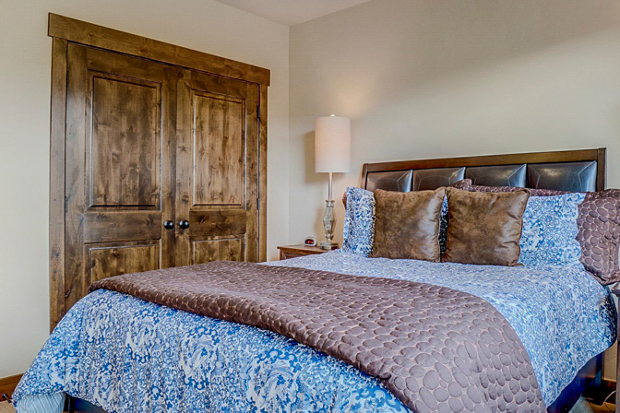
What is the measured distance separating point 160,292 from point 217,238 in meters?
2.22

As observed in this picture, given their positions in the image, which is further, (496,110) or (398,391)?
(496,110)

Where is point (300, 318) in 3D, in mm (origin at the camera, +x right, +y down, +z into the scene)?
(-24, 304, 1362)

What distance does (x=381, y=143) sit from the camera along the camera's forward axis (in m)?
3.85

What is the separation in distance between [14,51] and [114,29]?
658 mm

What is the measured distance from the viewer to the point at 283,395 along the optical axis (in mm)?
1217

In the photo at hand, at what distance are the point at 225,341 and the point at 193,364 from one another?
0.13 m

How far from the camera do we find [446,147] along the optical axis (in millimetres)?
3452

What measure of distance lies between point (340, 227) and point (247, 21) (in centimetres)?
192

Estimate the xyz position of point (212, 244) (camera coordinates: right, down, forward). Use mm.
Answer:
(-759, 297, 3946)

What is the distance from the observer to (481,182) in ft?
10.2

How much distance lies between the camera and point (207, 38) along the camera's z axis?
3922mm

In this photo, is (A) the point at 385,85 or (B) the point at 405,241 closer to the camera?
(B) the point at 405,241

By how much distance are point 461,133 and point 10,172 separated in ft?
9.23

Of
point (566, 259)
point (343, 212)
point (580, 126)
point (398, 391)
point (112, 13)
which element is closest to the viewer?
point (398, 391)

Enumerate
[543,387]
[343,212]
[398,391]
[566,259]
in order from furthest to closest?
[343,212], [566,259], [543,387], [398,391]

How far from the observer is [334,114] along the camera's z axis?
4.20m

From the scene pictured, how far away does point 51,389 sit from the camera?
2.00 metres

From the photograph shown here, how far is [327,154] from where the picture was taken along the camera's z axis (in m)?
3.79

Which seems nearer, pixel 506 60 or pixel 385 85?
pixel 506 60

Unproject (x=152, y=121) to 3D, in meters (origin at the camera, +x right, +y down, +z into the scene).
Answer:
(-1.10, -0.61, 3.53)

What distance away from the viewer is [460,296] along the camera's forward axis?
154cm

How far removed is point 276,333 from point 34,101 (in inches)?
95.6
